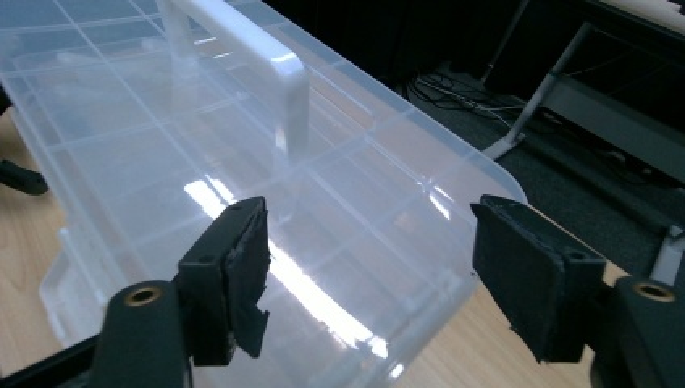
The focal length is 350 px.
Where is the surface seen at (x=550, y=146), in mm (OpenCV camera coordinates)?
(1057, -242, 1773)

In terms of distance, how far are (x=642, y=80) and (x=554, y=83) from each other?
0.385 metres

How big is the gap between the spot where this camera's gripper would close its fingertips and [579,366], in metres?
0.327

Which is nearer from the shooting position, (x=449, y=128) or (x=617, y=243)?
(x=617, y=243)

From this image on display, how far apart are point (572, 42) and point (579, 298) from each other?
5.172ft

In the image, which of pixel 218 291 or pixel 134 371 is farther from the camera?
pixel 218 291

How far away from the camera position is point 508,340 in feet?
1.055

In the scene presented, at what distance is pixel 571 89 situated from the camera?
141.1 cm

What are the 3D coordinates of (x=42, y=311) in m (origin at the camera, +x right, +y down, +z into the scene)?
(-0.229, 0.090, 0.267)

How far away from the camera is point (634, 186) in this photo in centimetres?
166.4

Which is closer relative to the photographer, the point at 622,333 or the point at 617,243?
the point at 622,333

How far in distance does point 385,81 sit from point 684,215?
148.7 centimetres

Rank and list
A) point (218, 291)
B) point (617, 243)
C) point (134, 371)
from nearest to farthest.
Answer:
point (134, 371), point (218, 291), point (617, 243)

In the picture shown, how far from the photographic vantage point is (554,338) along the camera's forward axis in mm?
72

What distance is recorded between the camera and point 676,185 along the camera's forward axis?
1669 mm

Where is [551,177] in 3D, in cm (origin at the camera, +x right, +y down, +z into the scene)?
(96.2, -7.8, 160.2)

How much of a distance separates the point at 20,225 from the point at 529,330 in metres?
0.400

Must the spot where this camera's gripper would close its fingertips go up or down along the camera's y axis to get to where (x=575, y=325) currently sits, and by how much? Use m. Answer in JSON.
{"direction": "down", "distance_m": 0.020}

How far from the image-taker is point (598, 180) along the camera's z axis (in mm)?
1651

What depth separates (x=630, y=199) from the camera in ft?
5.228

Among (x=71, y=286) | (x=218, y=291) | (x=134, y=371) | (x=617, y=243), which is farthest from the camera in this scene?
(x=617, y=243)

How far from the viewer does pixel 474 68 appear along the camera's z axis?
2060 millimetres

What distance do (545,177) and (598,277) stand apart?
176.4cm

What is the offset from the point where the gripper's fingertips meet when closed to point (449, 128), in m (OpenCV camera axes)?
(0.518, -0.326, 1.598)

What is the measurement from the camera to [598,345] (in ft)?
0.218

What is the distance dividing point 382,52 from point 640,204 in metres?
1.362

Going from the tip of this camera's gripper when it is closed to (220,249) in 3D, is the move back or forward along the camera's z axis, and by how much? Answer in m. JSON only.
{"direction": "back", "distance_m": 0.040}
